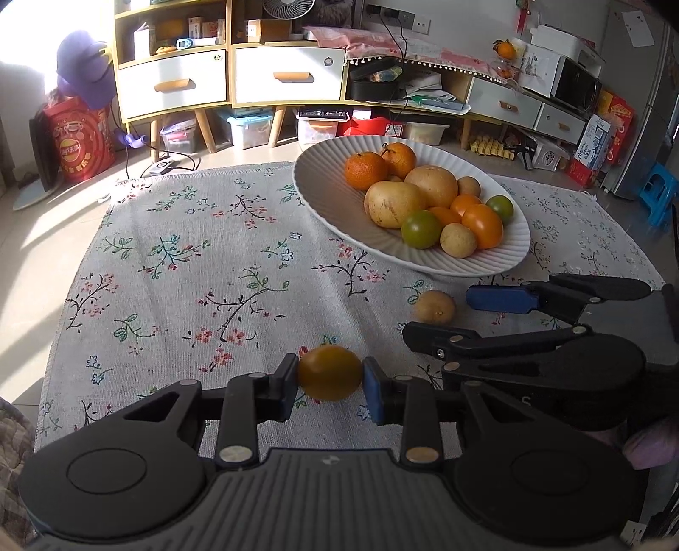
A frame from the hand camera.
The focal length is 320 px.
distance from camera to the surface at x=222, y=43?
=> 70.6 centimetres
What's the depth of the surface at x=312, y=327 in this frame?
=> 18.2 centimetres
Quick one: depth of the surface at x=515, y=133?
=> 132.1 centimetres
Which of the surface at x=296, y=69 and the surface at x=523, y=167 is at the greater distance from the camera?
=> the surface at x=523, y=167
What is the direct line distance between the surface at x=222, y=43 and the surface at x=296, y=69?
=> 25.4 centimetres
